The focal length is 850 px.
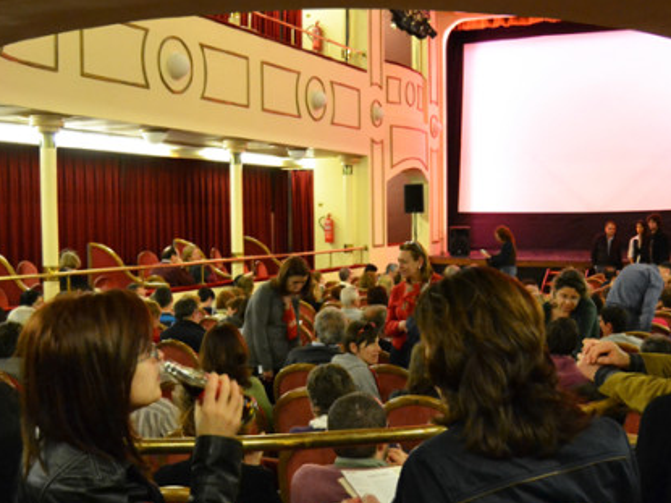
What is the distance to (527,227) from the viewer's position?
17465 millimetres

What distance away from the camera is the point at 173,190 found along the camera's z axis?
14.3m

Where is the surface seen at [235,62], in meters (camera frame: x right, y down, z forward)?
(-1.26, -2.39, 10.88)

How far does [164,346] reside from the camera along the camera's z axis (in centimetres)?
446

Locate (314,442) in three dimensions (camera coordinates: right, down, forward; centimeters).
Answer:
(-5, 42, 187)

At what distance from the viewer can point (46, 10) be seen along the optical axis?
4557 millimetres

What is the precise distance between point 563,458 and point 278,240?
1560 centimetres

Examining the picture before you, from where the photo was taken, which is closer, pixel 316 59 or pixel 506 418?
pixel 506 418

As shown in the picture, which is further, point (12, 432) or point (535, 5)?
point (535, 5)

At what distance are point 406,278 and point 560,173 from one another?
40.9 feet

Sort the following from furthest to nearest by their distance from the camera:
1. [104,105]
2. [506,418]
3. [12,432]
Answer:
[104,105]
[506,418]
[12,432]

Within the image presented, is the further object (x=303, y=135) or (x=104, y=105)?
(x=303, y=135)

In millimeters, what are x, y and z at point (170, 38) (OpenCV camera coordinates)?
(-1826, -2371, 9608)

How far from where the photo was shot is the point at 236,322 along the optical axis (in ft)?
18.9

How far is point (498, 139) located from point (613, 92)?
2.43 metres

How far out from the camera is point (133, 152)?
1320 centimetres

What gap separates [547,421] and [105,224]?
12348 millimetres

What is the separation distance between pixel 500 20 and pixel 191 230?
7.50 metres

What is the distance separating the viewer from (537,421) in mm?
1339

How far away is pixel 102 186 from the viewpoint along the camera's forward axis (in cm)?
1300

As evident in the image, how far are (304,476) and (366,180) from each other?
13.1 metres

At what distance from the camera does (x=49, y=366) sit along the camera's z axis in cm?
139

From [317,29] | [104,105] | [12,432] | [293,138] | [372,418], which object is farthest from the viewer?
[317,29]
